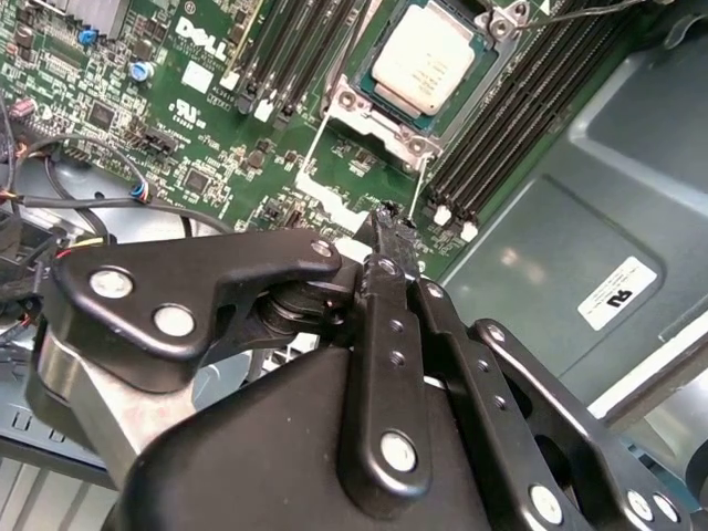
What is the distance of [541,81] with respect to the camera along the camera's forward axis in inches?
9.13

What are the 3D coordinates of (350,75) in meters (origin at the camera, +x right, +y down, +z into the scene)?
(-0.001, -0.098, 0.228)

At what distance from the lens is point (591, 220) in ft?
0.659

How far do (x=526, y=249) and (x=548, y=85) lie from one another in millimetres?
90

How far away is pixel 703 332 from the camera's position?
0.132m

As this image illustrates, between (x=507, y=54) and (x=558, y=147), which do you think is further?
(x=558, y=147)

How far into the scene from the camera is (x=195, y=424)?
0.200ft

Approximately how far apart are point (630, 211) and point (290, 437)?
0.180 m

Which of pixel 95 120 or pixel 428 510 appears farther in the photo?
pixel 95 120

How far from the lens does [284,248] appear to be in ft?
0.349

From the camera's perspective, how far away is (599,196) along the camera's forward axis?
20.4 centimetres

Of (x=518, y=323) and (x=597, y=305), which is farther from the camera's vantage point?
(x=518, y=323)

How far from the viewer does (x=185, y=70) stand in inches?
8.84

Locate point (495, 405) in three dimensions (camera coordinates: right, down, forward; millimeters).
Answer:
(27, 27, 84)

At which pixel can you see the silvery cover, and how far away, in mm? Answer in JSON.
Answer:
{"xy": [382, 114], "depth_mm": 235}

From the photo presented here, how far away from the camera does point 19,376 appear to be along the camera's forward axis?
7.89 inches

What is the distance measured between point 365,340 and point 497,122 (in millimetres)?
199

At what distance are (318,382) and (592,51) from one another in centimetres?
24.0
